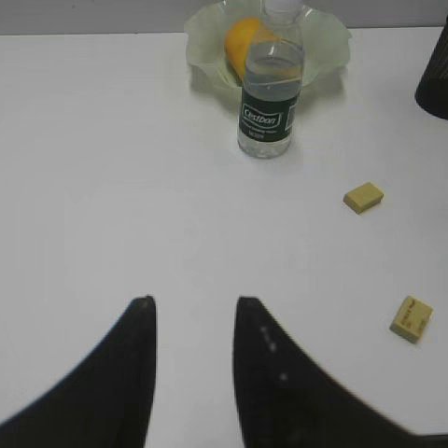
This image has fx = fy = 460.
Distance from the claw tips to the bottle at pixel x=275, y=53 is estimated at 36.1 cm.
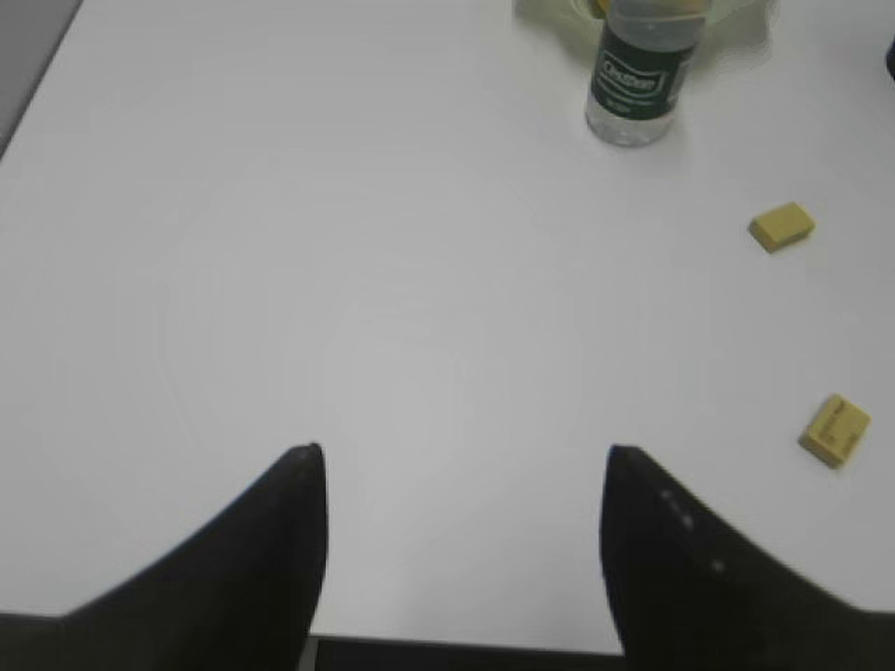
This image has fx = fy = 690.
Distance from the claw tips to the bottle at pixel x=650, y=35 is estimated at 35.6 cm.
